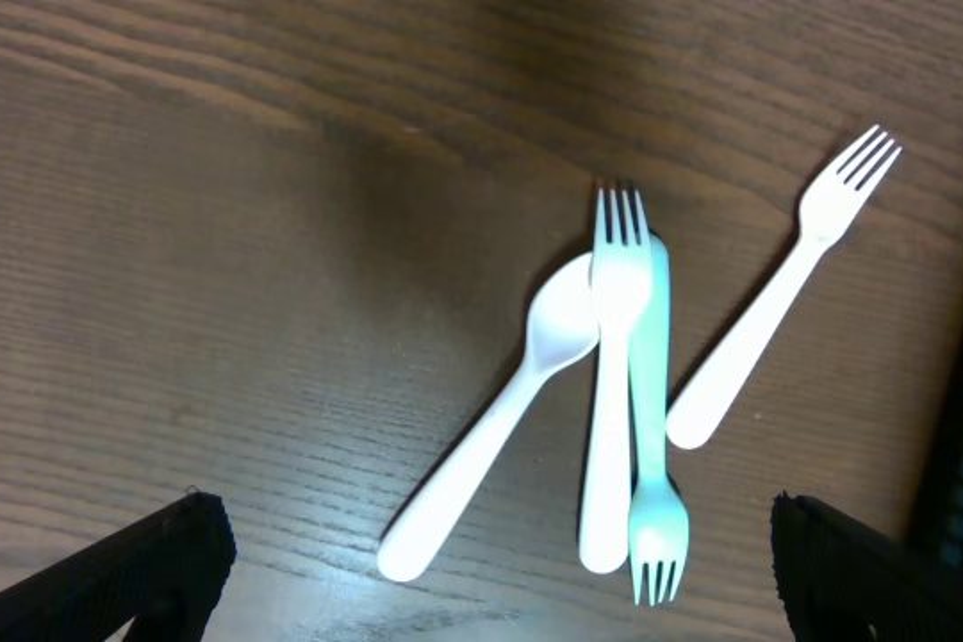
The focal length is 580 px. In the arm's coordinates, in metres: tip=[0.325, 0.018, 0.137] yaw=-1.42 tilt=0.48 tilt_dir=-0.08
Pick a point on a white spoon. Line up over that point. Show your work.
White spoon: pixel (559, 321)
Spot straight below the gripper: (450, 406)
Error right in the picture ≈ 0.044 m
Error up in the picture ≈ 0.036 m
Picture right, in the arm's axes = (cos(yaw), sin(yaw)) = (cos(-1.42), sin(-1.42)) = (0.150, -0.989)
Picture up, in the arm's axes = (-sin(yaw), cos(yaw)) = (0.989, 0.150)
Move = error right · picture right + error up · picture up = 0.044 · (0.150, -0.989) + 0.036 · (0.989, 0.150) = (0.042, -0.038) m
Goal = tip + move = (0.325, 0.018) + (0.042, -0.038) = (0.367, -0.020) m
Length of the move = √(0.042² + (-0.038)²) = 0.057 m
Lined up to begin with (within 0.02 m)? 0.057 ≥ 0.02, so no
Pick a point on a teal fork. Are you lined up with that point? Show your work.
Teal fork: pixel (658, 516)
Spot straight below the gripper: (450, 406)
Error right in the picture ≈ 0.086 m
Error up in the picture ≈ -0.044 m
Picture right, in the arm's axes = (cos(yaw), sin(yaw)) = (cos(-1.42), sin(-1.42)) = (0.150, -0.989)
Picture up, in the arm's axes = (-sin(yaw), cos(yaw)) = (0.989, 0.150)
Move = error right · picture right + error up · picture up = 0.086 · (0.150, -0.989) + (-0.044) · (0.989, 0.150) = (-0.031, -0.092) m
Goal = tip + move = (0.325, 0.018) + (-0.031, -0.092) = (0.294, -0.074) m
Length of the move = √((-0.031)² + (-0.092)²) = 0.097 m
Lined up (within 0.02 m)? 0.097 ≥ 0.02, so no
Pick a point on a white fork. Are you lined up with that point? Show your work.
White fork: pixel (837, 195)
Spot straight below the gripper: (450, 406)
Error right in the picture ≈ 0.169 m
Error up in the picture ≈ 0.093 m
Picture right, in the arm's axes = (cos(yaw), sin(yaw)) = (cos(-1.42), sin(-1.42)) = (0.150, -0.989)
Picture up, in the arm's axes = (-sin(yaw), cos(yaw)) = (0.989, 0.150)
Move = error right · picture right + error up · picture up = 0.169 · (0.150, -0.989) + 0.093 · (0.989, 0.150) = (0.117, -0.153) m
Goal = tip + move = (0.325, 0.018) + (0.117, -0.153) = (0.442, -0.135) m
Length of the move = √(0.117² + (-0.153)²) = 0.193 m
Lined up (within 0.02 m)? 0.193 ≥ 0.02, so no
